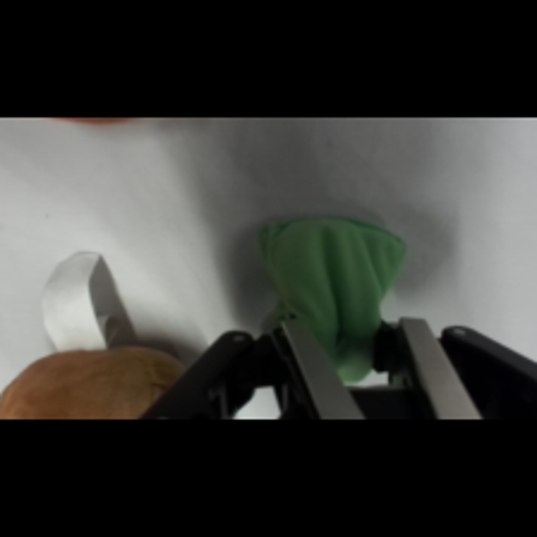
Is the strip of image to the left of the pale curved strip wider than the strip to its right?
Answer: no
If a divider is placed between the green triangle and the pale curved strip, on which side of it in the image does the green triangle end up, right or left?
Answer: right
